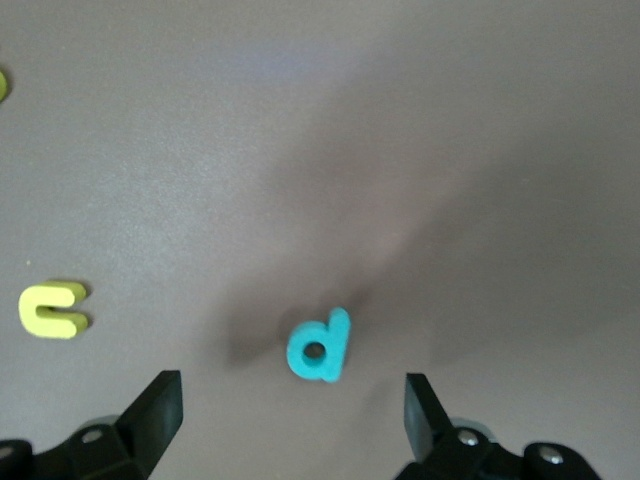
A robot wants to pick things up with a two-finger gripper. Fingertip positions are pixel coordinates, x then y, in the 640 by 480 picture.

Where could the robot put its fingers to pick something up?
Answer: [[265, 329], [369, 348]]

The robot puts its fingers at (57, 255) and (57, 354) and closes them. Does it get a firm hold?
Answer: Yes

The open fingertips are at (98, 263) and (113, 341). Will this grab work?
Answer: No

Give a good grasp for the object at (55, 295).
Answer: [[5, 303], [109, 309]]

